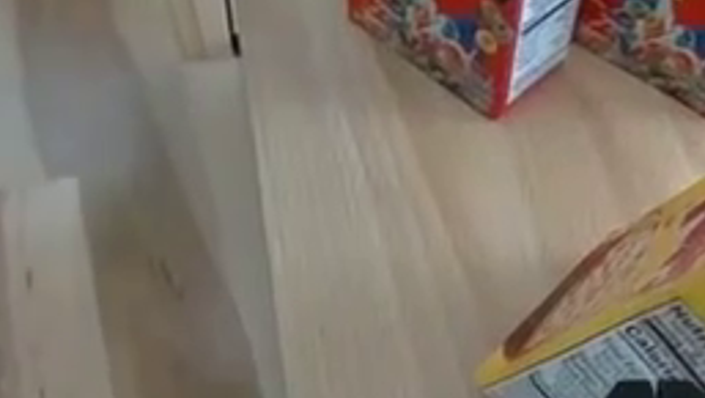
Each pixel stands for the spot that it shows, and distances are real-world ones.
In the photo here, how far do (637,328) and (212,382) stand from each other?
6.95 inches

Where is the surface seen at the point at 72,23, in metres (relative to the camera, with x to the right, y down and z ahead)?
(-0.109, -0.070, 0.407)

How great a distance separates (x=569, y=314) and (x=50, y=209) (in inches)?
8.16

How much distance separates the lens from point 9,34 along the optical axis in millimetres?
402

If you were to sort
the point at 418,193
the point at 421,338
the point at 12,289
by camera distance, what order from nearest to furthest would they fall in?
the point at 421,338 < the point at 418,193 < the point at 12,289

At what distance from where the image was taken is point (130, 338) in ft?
1.057

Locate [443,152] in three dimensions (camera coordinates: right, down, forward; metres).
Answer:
(0.032, -0.016, 0.313)

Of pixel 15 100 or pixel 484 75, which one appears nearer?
pixel 484 75

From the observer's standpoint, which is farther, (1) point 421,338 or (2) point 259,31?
(2) point 259,31

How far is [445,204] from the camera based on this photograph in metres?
0.299

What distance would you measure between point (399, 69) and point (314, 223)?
0.073m

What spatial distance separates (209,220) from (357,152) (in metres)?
0.069

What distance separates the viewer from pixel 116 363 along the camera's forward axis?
0.317 meters

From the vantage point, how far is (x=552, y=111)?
323 millimetres

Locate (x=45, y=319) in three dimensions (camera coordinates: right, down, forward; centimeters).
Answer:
(-9.8, 4.1, 32.7)

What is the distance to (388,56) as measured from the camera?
0.339 meters

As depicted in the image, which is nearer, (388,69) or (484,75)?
(484,75)

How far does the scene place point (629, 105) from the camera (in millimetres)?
325

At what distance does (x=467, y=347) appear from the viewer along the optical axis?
268 millimetres

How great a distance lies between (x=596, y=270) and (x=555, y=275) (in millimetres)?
43

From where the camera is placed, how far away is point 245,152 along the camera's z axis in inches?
14.52

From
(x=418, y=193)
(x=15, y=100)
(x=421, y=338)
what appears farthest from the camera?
(x=15, y=100)
